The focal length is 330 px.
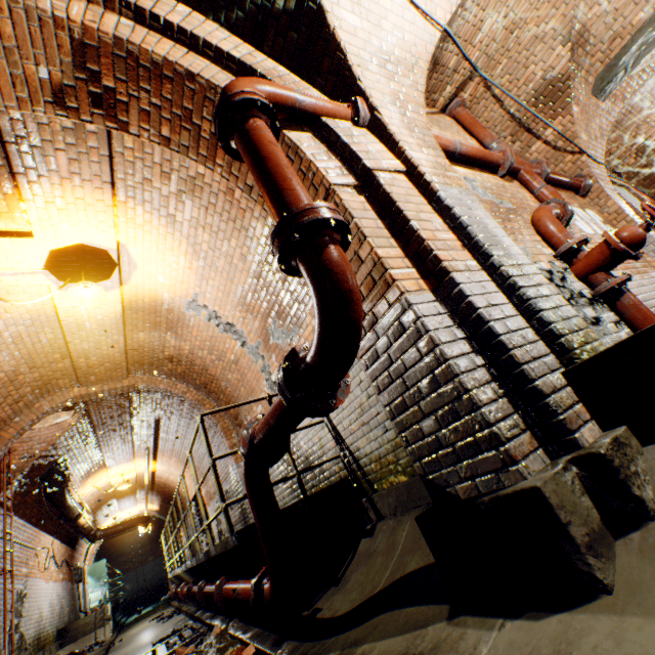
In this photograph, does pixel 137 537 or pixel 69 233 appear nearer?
pixel 69 233

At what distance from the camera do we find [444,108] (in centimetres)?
501

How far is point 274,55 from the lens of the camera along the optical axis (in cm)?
290

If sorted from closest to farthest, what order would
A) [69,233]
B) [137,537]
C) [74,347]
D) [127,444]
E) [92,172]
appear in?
[92,172]
[69,233]
[74,347]
[127,444]
[137,537]

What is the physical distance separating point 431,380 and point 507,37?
536 centimetres

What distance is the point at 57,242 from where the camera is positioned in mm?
3969

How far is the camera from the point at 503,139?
5.67m

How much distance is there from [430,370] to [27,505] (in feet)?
35.3

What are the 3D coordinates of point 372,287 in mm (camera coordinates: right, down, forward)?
(292, -265, 2150)

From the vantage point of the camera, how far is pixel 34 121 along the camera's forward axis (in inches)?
117

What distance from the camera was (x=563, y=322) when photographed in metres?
2.02

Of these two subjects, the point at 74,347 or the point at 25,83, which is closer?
the point at 25,83

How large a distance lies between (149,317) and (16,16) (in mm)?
4267

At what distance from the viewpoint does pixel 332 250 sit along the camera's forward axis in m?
1.45

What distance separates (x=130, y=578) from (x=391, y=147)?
30511 millimetres

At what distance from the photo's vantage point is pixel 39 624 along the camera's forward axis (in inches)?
341

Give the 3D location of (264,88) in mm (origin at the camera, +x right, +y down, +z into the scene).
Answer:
(-435, -1653, 2266)

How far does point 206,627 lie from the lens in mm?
4918

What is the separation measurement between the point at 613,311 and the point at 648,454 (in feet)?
6.66

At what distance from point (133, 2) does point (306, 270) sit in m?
2.67

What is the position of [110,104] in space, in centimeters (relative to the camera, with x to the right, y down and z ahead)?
(-175, -179, 263)

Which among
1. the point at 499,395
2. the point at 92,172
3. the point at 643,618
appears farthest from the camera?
the point at 92,172

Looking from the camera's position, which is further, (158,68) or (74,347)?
(74,347)
